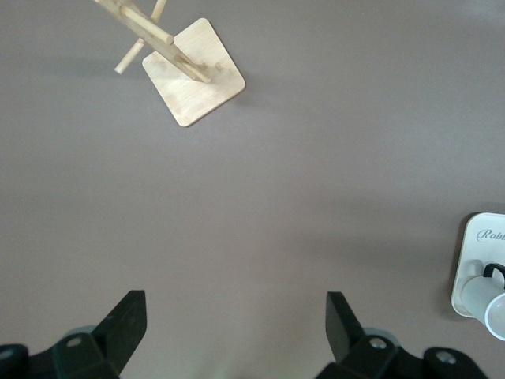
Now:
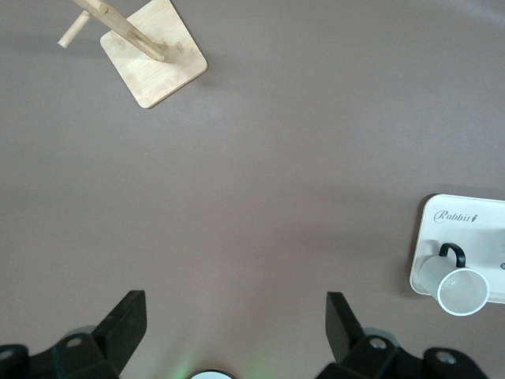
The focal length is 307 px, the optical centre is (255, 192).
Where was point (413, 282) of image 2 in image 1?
[455, 303]
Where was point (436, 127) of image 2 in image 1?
[479, 144]
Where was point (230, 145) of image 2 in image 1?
[266, 163]
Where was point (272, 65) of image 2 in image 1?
[310, 83]
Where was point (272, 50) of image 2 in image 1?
[310, 69]
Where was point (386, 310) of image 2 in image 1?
[426, 332]
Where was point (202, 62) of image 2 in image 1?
[240, 82]
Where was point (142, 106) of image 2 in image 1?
[181, 124]
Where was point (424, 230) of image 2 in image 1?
[467, 249]
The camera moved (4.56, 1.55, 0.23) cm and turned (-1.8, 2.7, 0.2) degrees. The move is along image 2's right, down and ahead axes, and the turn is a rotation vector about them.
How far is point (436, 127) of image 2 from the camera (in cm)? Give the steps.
Same point in image 1: (479, 144)
Lens distortion: small
Without the rotation = (479, 144) rotated by (1.8, -2.7, -0.2) degrees = (458, 135)
Disparity in x = 458 - 436 = 22 px
Pixels from centre = 458 - 255 = 203 px
Depth = (focal length * move right - pixels from centre * move ahead) / disparity = (307 * 4.56 - 203 * 0.23) / 22 = (1399.92 - 46.69) / 22 = 1353.23 / 22 = 61.5 cm
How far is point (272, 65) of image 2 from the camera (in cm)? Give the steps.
Same point in image 1: (310, 83)
Lens distortion: small
Without the rotation = (310, 83) rotated by (1.8, -2.7, -0.2) degrees = (295, 73)
Disparity in x = 295 - 272 = 23 px
Pixels from centre = 295 - 255 = 40 px
Depth = (focal length * move right - pixels from centre * move ahead) / disparity = (307 * 4.56 - 40 * 0.23) / 23 = (1399.92 - 9.2) / 23 = 1390.72 / 23 = 60.5 cm
